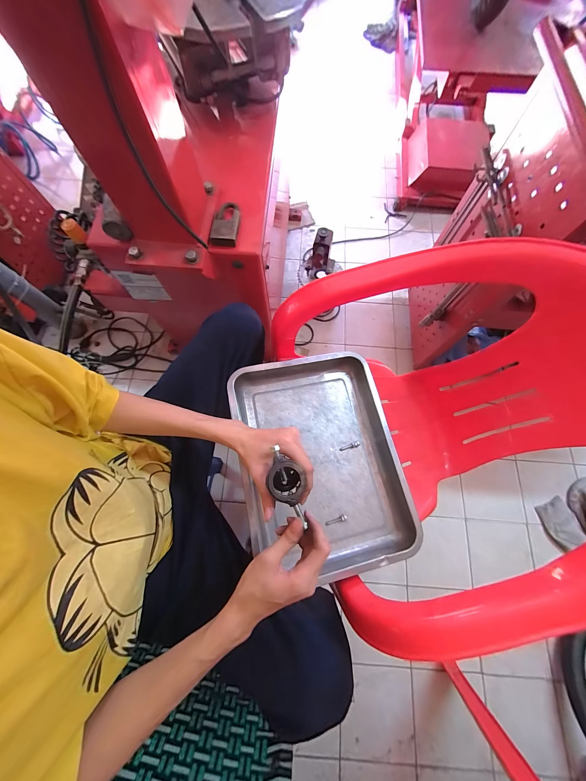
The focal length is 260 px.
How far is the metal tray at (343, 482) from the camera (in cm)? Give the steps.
Edge pixels: (281, 361), (349, 577)
Physical size: about 43.5 cm
Size in the image = sqrt((349 - 281)^2 + (577 - 361)^2) = 226 px
Distance = focal length * physical size / size in the image = 260 * 43.5 / 226 = 50.0 cm
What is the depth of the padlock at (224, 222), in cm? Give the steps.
Edge pixels: (230, 202), (220, 247)
Physical size: about 9.0 cm
Size in the image = sqrt((230 - 220)^2 + (247 - 202)^2) = 46 px
Distance = focal length * physical size / size in the image = 260 * 9.0 / 46 = 50.9 cm
